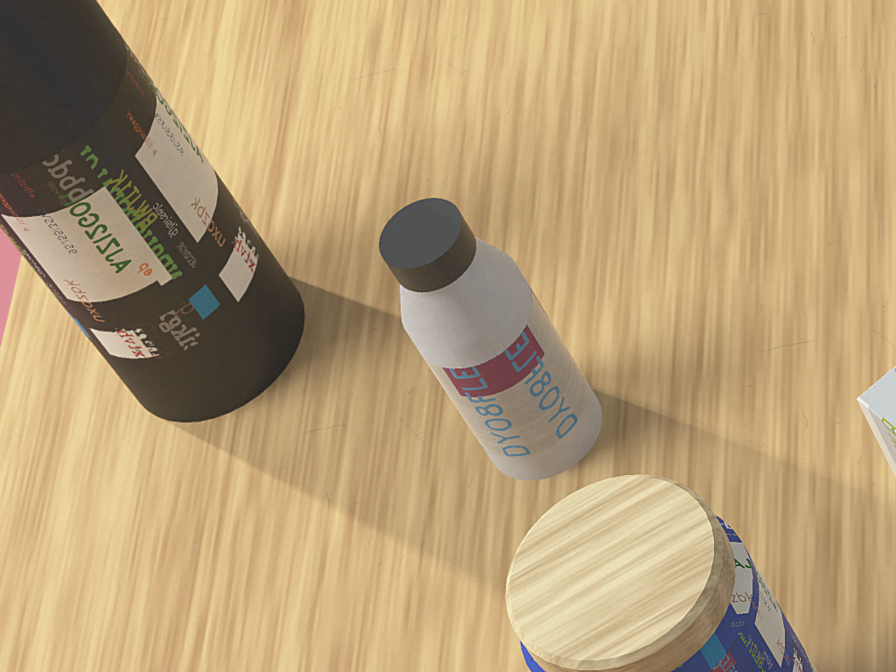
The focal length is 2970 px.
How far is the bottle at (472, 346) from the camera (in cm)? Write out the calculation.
True size ~ 4.3 cm
Edge pixels: (433, 372), (540, 303)
Size in the image = sqrt((540 - 433)**2 + (372 - 303)**2) = 127 px
Distance from the camera = focal length * true size / size in the image = 2970 * 4.3 / 127 = 100.6 cm
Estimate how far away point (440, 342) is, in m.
0.999
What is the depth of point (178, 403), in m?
1.132
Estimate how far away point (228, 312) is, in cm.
110.7
